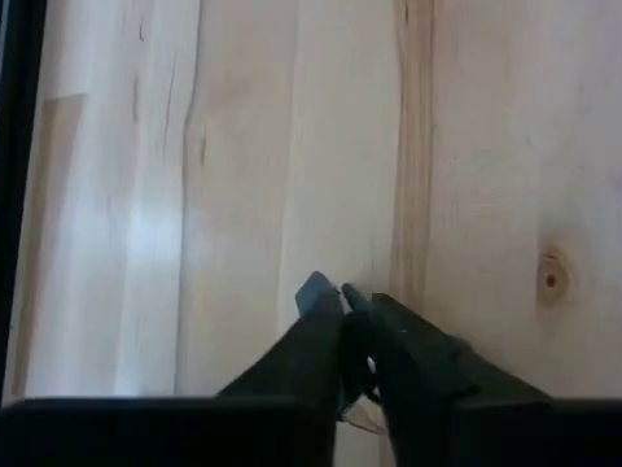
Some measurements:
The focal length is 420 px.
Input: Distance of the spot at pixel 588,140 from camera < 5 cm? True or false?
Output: false
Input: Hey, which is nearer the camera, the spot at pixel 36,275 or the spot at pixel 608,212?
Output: the spot at pixel 608,212
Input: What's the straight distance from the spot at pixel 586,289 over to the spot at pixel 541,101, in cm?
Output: 5.5 cm
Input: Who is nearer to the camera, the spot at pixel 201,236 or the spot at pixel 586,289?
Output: the spot at pixel 586,289
